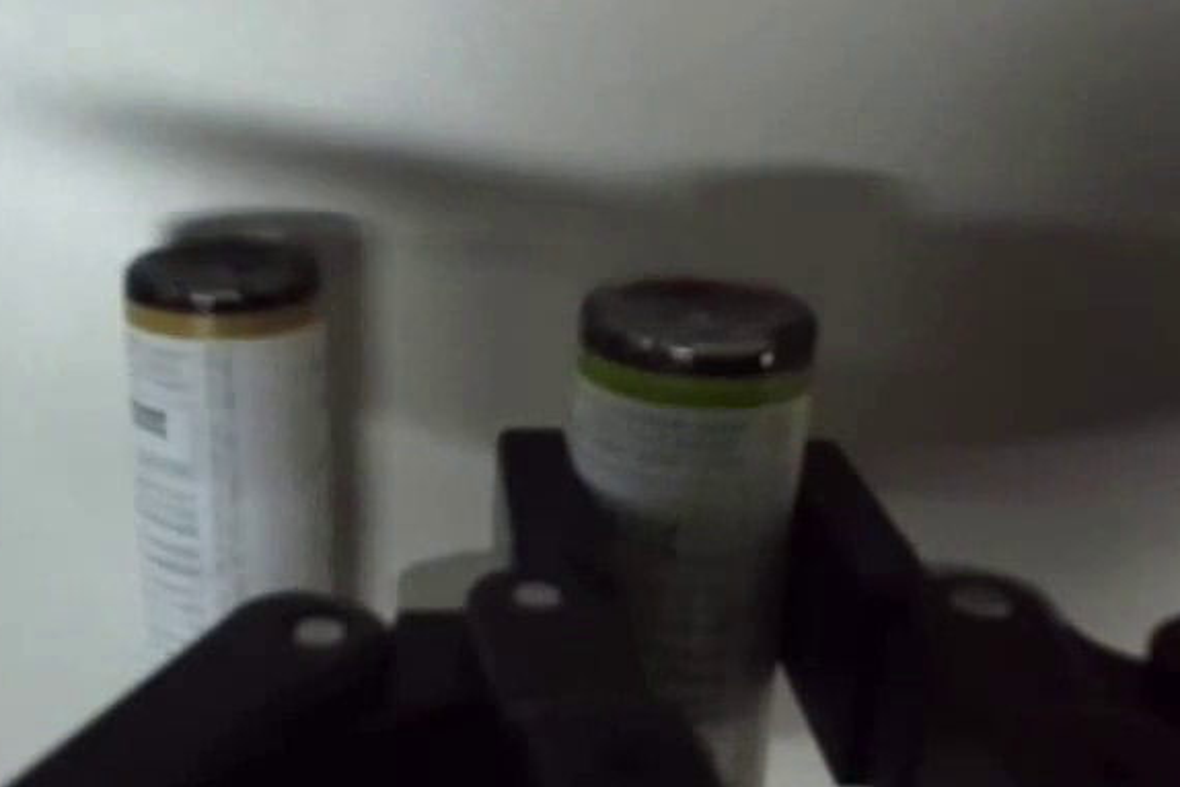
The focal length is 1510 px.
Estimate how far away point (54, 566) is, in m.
0.209
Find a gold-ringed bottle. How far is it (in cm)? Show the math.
Position in the image: (233, 473)
Edges: (134, 449), (333, 433)
Size in the image = √((333 - 134)² + (449 - 433)²) = 200 px
Physical size ≈ 2.4 cm
Distance = focal length · physical size / size in the image = 1510 · 2.4 / 200 = 18.1 cm
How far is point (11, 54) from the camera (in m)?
0.187
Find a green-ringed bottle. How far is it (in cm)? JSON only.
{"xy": [695, 409], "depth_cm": 15.1}
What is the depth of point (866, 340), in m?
0.196
